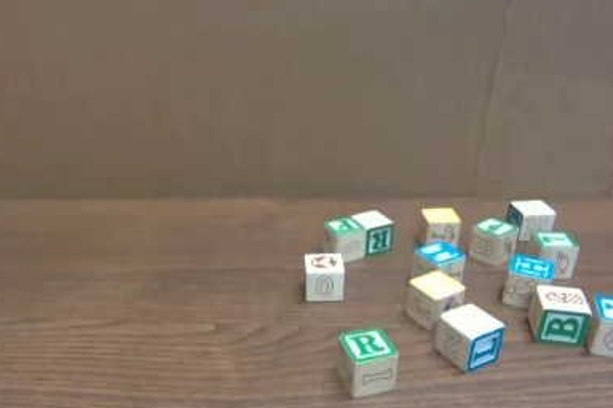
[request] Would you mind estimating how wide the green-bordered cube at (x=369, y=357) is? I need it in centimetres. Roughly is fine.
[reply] 4 cm.
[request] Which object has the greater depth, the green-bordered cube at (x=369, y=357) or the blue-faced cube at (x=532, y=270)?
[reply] The blue-faced cube.
